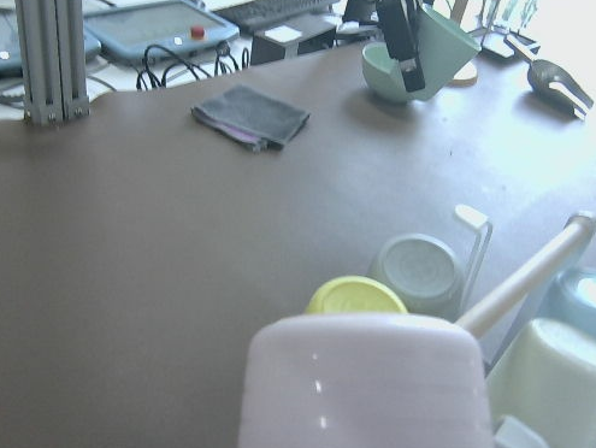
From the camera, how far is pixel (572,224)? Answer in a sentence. Judging by eye, pixel (572,224) is 15.1 inches from the camera.
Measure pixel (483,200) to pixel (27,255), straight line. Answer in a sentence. From pixel (483,200) to pixel (27,255) it is 21.1 inches.
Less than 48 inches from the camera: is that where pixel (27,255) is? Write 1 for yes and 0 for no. 1
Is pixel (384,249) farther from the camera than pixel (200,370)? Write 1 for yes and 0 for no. 0
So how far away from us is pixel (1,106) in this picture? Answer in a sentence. Seen from the camera, pixel (1,106) lies at a depth of 34.9 inches.
